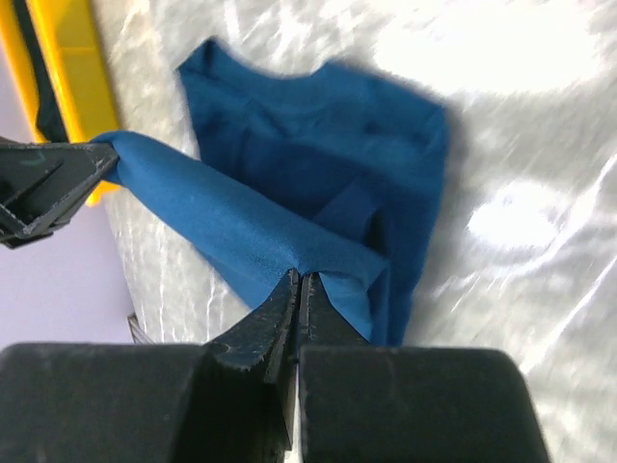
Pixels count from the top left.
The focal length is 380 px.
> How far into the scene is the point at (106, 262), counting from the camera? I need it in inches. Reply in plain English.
The range from the camera to the point at (106, 262) is 29.7 inches.
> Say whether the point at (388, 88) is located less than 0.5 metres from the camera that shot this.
yes
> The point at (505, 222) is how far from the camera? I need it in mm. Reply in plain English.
The distance from the camera to the point at (505, 222) is 185 millimetres.
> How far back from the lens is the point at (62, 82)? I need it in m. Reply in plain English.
Looking through the camera, the point at (62, 82) is about 0.435 metres away.
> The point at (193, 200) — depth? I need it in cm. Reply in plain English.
Seen from the camera, the point at (193, 200) lies at a depth of 21.6 centimetres.
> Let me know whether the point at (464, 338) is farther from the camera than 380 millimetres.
no
